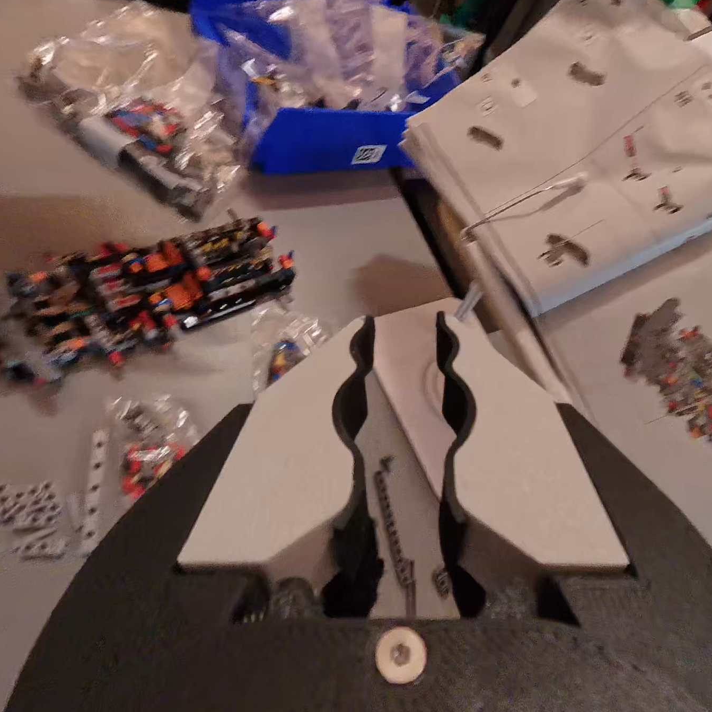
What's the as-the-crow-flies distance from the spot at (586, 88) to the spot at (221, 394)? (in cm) 39.9 cm
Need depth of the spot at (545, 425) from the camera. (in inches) 3.3 in
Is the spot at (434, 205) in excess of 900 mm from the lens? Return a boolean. False
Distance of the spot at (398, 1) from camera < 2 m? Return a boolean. True
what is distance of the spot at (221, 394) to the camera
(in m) 0.402 m
